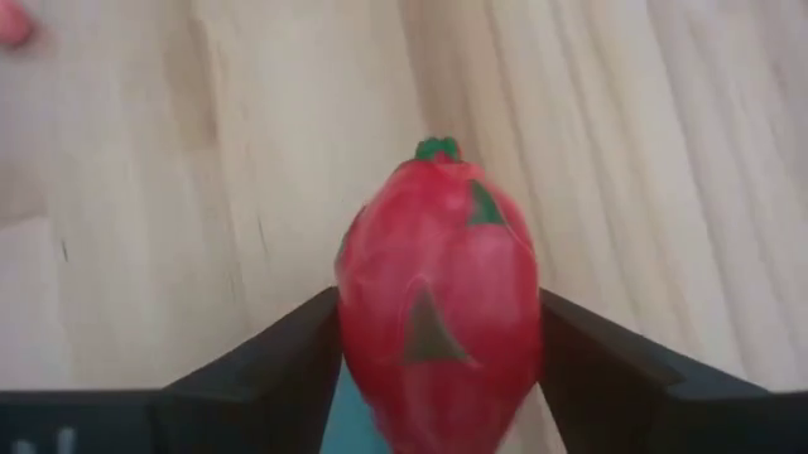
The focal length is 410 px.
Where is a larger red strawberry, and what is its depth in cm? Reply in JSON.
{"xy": [438, 273], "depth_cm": 8.0}
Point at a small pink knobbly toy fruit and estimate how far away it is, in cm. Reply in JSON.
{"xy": [23, 25], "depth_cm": 21.1}
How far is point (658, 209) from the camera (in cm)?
22.7
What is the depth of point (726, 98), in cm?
23.4
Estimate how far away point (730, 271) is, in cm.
22.5
